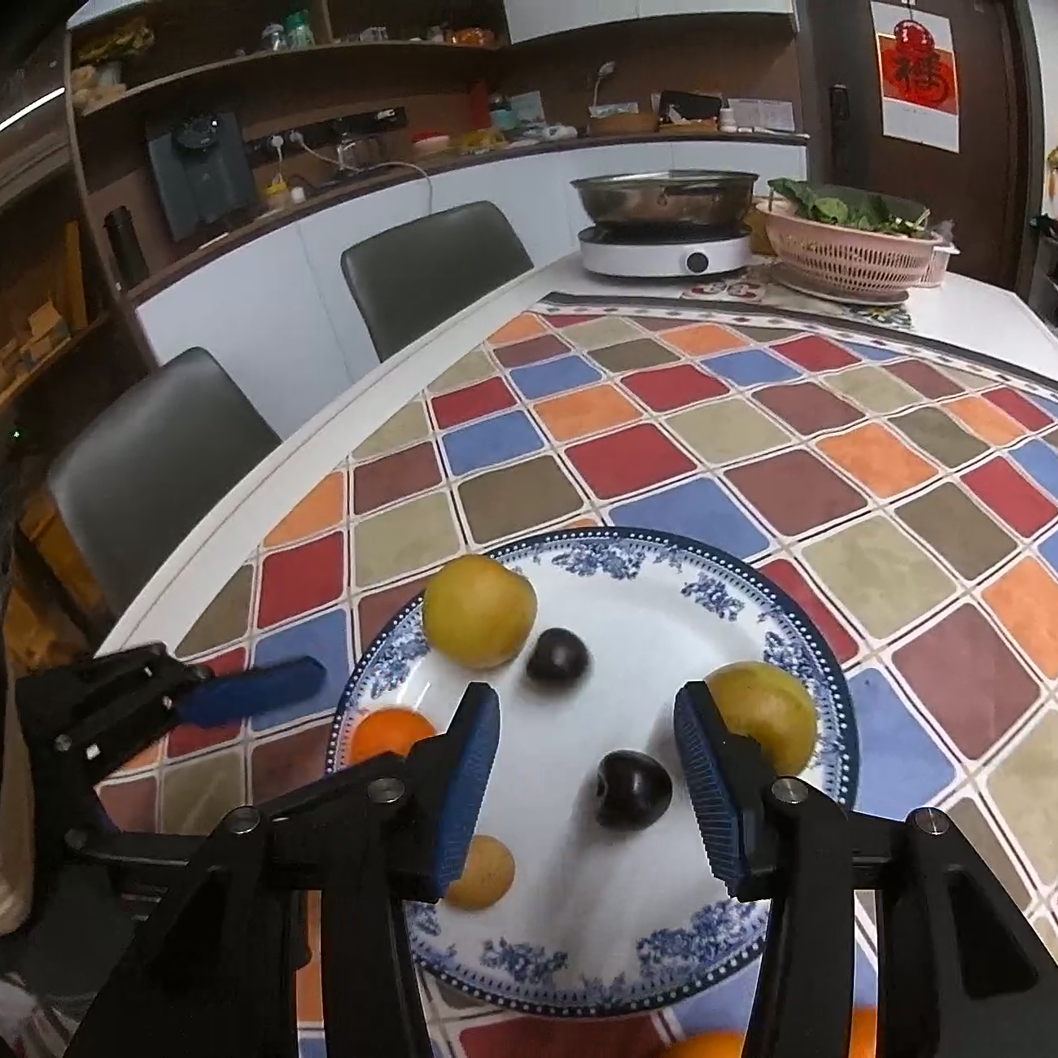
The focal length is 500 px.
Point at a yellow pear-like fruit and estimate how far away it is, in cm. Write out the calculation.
Pixel: (481, 608)
Edge pixels: (427, 584), (527, 639)
Span in the image = √((527 - 427)² + (639 - 584)²) = 114 px
Physical span ≈ 4.8 cm
Depth = focal length · physical span / span in the image = 500 · 4.8 / 114 = 21.1 cm
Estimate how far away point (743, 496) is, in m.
0.279
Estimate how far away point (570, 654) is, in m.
0.196
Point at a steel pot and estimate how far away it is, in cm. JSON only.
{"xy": [680, 196], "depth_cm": 46.4}
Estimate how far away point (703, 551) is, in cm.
23.5
